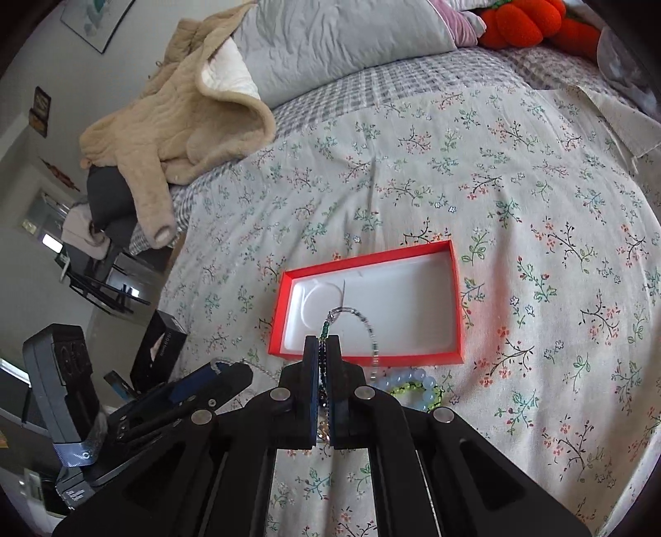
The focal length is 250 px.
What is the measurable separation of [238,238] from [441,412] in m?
0.467

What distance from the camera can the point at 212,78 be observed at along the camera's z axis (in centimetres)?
55.4

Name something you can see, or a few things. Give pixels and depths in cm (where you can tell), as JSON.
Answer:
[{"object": "pale blue bead bracelet", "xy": [407, 378]}, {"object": "beige fleece jacket", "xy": [173, 120], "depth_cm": 75.0}]

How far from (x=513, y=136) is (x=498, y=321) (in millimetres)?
290

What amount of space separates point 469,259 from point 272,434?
0.797 feet

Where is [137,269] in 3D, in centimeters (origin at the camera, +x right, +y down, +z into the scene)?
(-232.1, -11.3, 255.5)

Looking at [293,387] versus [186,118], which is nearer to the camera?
[293,387]

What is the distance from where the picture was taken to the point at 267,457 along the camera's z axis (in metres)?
0.055

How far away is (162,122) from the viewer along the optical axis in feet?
2.464

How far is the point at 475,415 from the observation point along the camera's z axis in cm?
16.6

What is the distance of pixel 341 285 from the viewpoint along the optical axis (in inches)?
10.29

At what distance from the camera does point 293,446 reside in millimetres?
66

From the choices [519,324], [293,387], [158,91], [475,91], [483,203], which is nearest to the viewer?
[293,387]

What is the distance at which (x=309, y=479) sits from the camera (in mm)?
206

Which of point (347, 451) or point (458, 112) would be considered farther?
point (458, 112)

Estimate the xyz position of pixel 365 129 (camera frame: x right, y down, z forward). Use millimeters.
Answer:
(74, -263, 386)

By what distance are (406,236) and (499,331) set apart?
0.487 feet

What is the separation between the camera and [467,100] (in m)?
0.286
